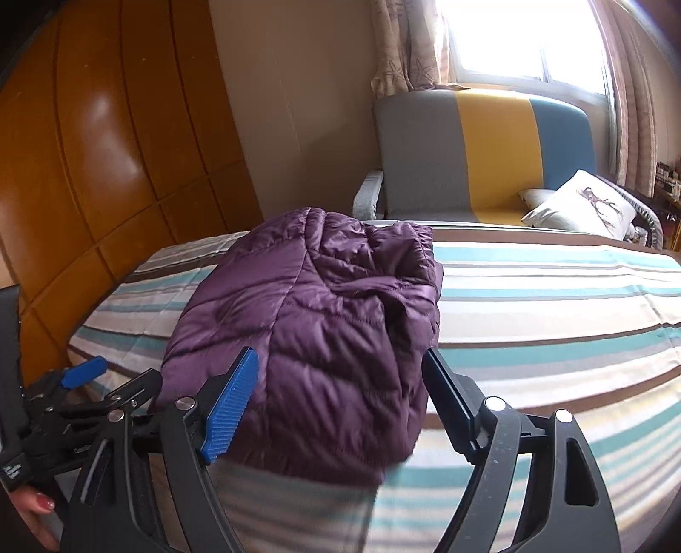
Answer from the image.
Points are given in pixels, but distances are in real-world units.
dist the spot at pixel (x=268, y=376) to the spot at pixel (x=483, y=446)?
Roughly 12 cm.
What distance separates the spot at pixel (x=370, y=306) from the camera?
Roughly 17 cm.
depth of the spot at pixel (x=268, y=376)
Roughly 14 cm.
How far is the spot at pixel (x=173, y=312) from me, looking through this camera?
Roughly 41 cm.
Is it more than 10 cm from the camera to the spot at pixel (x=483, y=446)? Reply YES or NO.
NO.
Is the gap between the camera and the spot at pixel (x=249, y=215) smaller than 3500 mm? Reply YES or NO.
YES.
